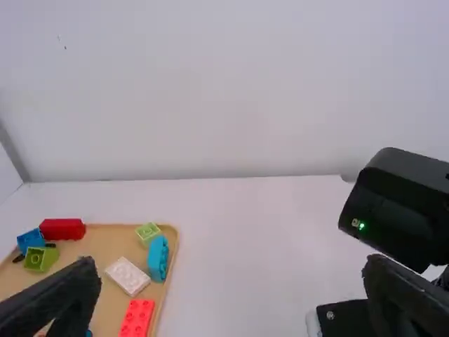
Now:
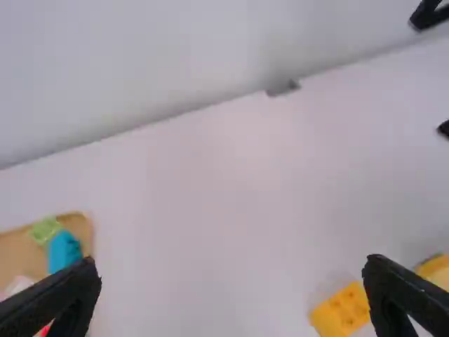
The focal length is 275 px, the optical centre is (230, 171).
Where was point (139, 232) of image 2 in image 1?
[214, 256]
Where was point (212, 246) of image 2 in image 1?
[270, 285]
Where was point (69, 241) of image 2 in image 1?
[164, 244]
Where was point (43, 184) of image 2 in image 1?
[149, 199]
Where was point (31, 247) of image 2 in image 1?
[132, 241]
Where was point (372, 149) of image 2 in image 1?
hidden
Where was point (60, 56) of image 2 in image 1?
[195, 114]
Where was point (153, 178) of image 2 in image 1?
[233, 218]
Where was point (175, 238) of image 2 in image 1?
[241, 269]
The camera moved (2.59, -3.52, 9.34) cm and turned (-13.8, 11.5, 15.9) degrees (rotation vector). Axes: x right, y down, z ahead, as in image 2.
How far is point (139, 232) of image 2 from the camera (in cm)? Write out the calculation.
Same point in image 1: (214, 256)
Lens distortion: small
Corrected for the turn = (214, 256) rotated by (13.8, -11.5, -15.9) degrees = (174, 198)
Disparity in x = 174 - 139 = 35 px
Pixels from centre = 174 - 230 = -56 px
Depth = (focal length * move right - pixels from centre * move ahead) / disparity = (275 * 2.59 - (-56) * 9.34) / 35 = (712.25 - (-523.04)) / 35 = 1235.29 / 35 = 35.3 cm
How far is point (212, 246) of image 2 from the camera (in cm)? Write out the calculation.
Same point in image 1: (270, 285)
Lens distortion: small
Corrected for the turn = (270, 285) rotated by (13.8, -11.5, -15.9) degrees = (233, 206)
Disparity in y = 206 - 246 = -40 px
Pixels from centre = 206 - 171 = 35 px
Depth = (focal length * move down - pixels from centre * move ahead) / disparity = (275 * (-3.52) - 35 * 9.34) / (-40) = (-968 - 326.9) / (-40) = -1294.9 / (-40) = 32.4 cm
